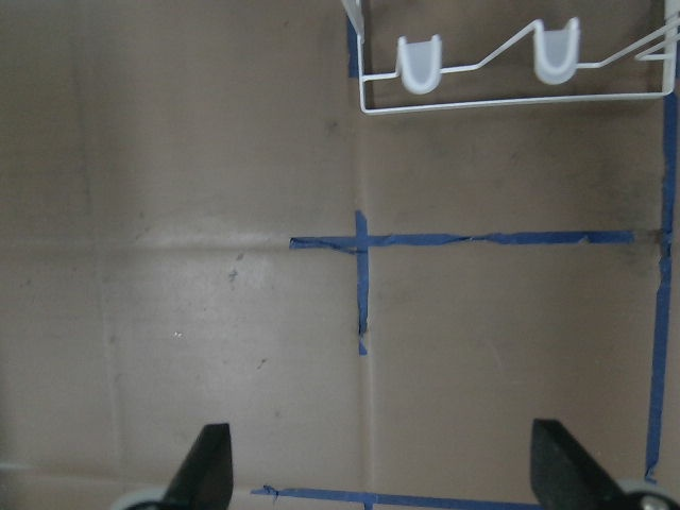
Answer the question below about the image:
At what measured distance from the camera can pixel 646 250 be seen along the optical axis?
1.272 ft

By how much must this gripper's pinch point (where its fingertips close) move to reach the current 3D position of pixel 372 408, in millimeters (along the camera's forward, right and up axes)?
(282, 15, -80)

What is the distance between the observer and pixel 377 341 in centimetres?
43.3

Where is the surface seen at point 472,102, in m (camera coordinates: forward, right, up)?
(0.390, 0.103, 0.120)

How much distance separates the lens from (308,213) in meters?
0.426

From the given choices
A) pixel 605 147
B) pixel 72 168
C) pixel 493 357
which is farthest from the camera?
pixel 72 168

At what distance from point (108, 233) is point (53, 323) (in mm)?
112

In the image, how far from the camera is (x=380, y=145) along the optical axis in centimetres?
40.8

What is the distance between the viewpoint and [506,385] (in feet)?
1.379

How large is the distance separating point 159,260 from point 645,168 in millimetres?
414

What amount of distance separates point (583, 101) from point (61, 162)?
0.453 meters

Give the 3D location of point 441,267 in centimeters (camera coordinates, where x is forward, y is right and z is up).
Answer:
(41.5, 8.3, -1.0)

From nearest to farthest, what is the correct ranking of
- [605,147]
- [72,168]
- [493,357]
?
[605,147], [493,357], [72,168]

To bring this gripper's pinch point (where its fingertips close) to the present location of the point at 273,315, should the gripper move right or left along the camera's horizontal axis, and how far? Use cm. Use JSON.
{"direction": "left", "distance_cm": 7.3}

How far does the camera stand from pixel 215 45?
418 millimetres

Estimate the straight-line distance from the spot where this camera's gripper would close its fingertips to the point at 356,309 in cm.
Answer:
27.2

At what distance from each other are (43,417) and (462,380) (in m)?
0.418

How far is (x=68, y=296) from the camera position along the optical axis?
0.475m

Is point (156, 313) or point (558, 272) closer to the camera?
point (558, 272)

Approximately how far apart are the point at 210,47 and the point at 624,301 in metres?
0.400

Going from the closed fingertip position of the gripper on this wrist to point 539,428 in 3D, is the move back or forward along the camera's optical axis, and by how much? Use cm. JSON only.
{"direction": "back", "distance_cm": 1.9}

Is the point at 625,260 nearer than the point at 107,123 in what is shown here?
Yes

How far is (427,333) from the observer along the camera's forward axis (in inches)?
16.72

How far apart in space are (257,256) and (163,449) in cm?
21.9

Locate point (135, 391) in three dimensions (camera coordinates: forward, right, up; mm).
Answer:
(478, -200, -132)

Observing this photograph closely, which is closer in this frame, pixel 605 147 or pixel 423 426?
pixel 605 147

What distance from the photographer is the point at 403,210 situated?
41.3cm
